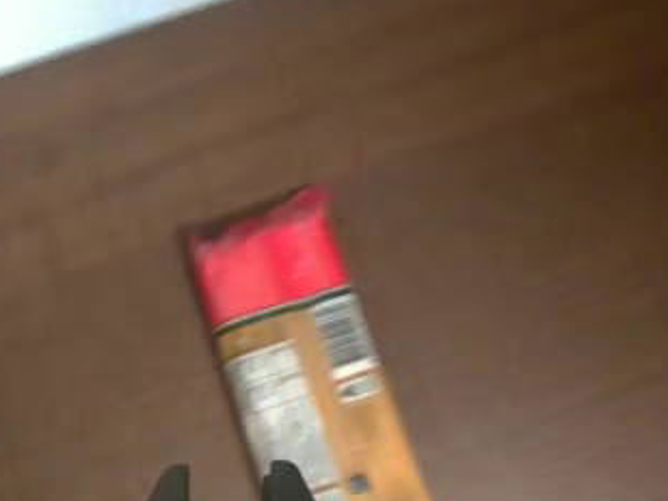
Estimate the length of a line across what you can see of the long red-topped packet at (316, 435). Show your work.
Real size ~ 8.5 cm
Edges: (253, 458), (396, 408)
Apparent size = sqrt((396 - 253)**2 + (458 - 408)**2) = 151 px
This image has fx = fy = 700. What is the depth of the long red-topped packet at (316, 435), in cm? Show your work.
Distance from the camera = focal length * real size / apparent size = 700 * 8.5 / 151 = 39.4 cm
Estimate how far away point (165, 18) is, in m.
0.489
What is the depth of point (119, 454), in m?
0.415
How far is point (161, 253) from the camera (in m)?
0.446
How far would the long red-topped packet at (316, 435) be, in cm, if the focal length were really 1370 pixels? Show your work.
Distance from the camera = focal length * real size / apparent size = 1370 * 8.5 / 151 = 77.1 cm
